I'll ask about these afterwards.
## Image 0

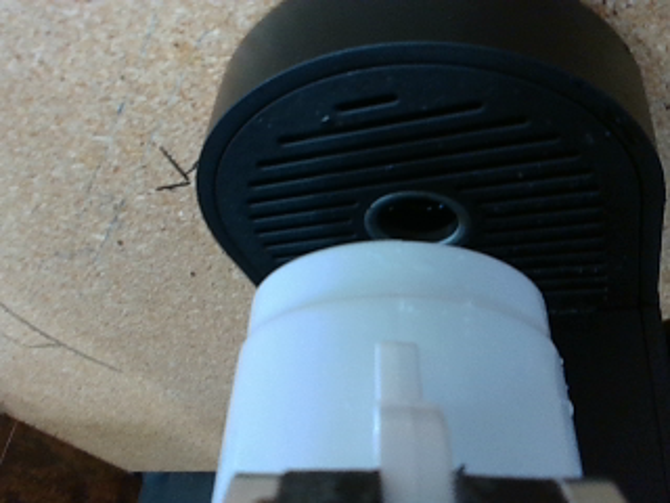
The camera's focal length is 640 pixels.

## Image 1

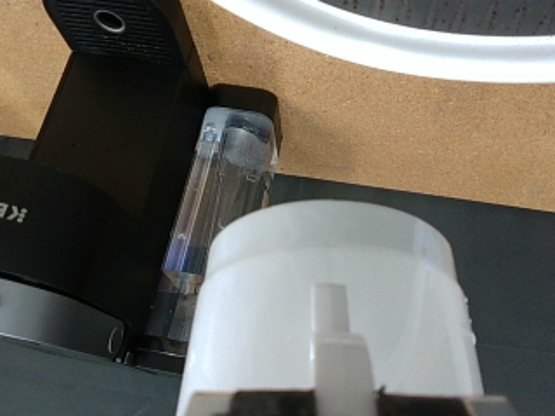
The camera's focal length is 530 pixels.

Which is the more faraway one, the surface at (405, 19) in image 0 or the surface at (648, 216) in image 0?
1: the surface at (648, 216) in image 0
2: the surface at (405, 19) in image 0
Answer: 1
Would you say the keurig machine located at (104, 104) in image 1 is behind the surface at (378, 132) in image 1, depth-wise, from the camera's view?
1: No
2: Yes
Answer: 1
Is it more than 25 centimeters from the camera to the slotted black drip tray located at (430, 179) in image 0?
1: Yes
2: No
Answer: 2
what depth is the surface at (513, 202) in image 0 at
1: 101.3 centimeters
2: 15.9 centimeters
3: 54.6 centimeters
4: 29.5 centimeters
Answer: 2
